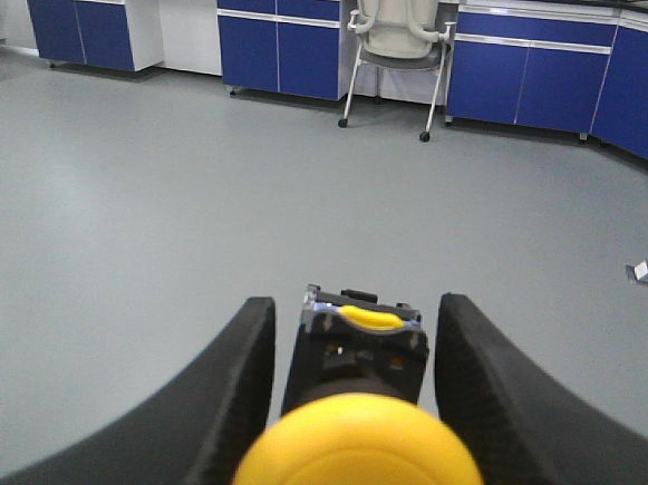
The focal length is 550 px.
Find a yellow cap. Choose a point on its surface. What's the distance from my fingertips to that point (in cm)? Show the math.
Where the fingertips would meet: pixel (355, 338), depth ≈ 12.0 cm
Yellow cap: pixel (346, 439), depth ≈ 7.0 cm
Ahead = object depth - fingertip depth = 7.0 - 12.0 = -5.0 cm
Right of the fingertips ≈ -0.1 cm
Down from the fingertips ≈ 0.0 cm
Distance = √(ahead² + right² + down²) = √((-5.0)² + (-0.1)² + 0.0²) = 5.0 cm
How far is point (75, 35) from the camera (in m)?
3.74
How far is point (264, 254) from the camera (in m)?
1.97
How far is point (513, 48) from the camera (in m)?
2.94
